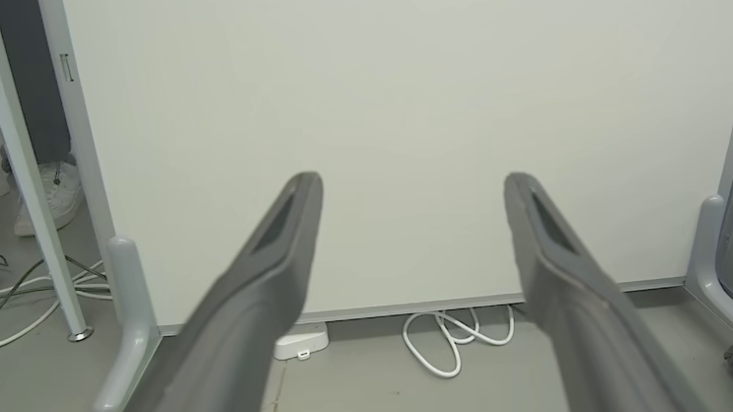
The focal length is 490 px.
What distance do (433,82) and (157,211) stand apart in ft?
1.45

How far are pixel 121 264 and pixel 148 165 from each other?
0.16 meters

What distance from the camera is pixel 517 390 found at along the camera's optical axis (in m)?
0.76

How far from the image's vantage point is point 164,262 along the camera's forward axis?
78.7 cm

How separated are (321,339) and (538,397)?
1.198ft

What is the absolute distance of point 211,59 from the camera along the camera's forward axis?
64.6cm

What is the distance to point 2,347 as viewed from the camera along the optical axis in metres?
0.94

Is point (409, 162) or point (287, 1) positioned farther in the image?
point (409, 162)

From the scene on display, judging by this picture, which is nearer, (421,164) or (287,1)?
(287,1)

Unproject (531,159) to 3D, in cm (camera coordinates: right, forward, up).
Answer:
(25.4, 71.7, 7.1)

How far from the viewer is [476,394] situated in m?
0.76

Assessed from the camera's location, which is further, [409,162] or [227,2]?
[409,162]

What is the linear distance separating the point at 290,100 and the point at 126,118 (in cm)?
21.9

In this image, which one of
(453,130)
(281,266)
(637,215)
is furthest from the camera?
(637,215)

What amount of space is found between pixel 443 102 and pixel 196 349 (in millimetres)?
641

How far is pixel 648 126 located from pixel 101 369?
3.183 feet

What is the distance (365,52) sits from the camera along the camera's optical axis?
64.2 cm

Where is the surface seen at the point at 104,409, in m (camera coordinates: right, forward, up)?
(-0.341, 0.702, -0.265)

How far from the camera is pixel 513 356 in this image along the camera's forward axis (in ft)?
2.68

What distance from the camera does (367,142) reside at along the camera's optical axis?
0.70 meters

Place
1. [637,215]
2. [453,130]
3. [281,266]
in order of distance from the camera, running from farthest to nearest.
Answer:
[637,215]
[453,130]
[281,266]

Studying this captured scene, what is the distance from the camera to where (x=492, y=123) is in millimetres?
692

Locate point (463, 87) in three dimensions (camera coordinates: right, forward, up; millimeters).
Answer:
(138, 665, 169)
